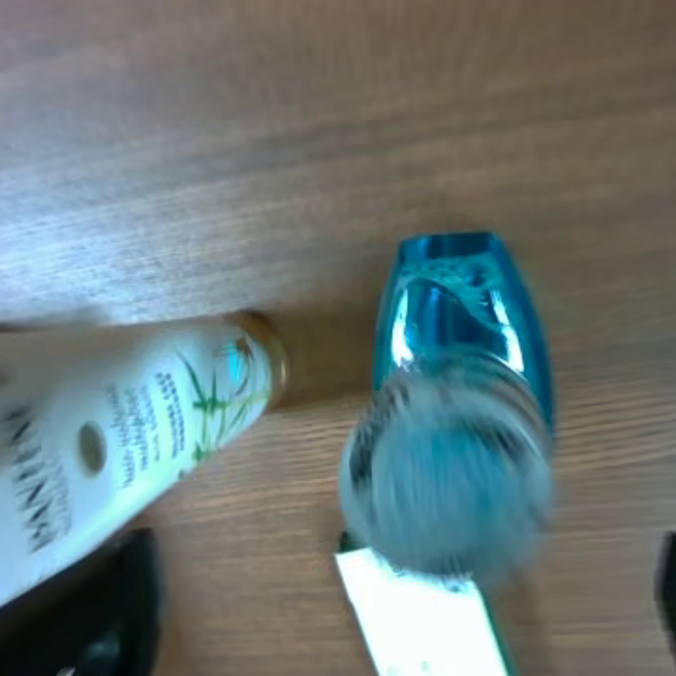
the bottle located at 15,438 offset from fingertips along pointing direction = 0.03 m
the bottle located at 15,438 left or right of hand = left
